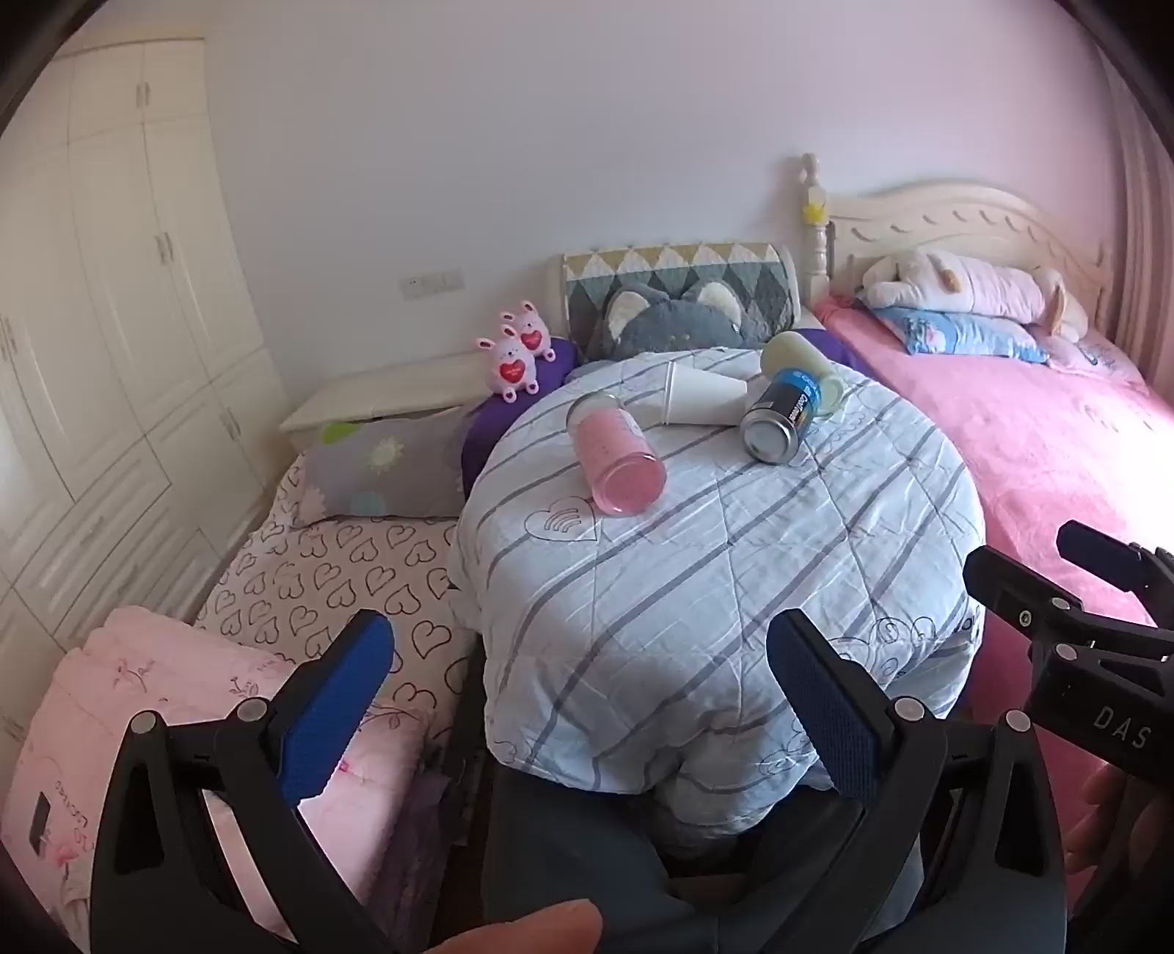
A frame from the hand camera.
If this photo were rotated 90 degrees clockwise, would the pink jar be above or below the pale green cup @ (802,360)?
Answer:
above
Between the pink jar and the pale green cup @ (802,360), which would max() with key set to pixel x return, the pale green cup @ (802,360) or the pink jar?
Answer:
the pale green cup
